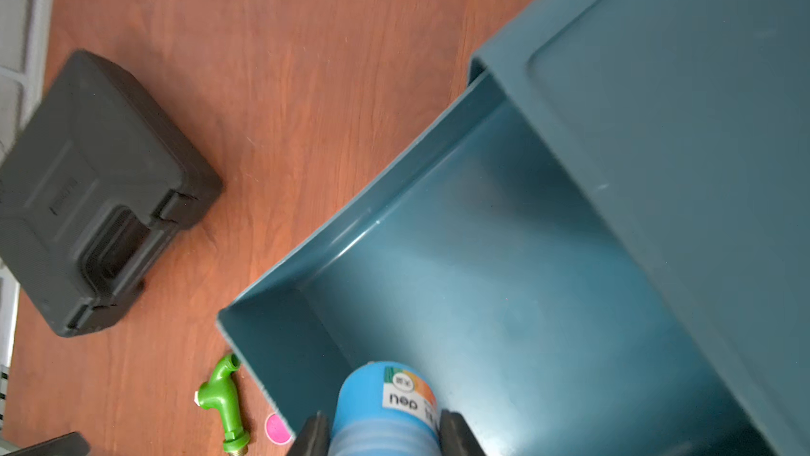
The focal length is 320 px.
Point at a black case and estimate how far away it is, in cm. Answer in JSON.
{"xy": [103, 180], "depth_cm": 32.3}
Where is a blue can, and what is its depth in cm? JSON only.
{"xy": [377, 425], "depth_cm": 8.4}
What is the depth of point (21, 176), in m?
0.344
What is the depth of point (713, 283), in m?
0.095
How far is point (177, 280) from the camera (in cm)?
37.8
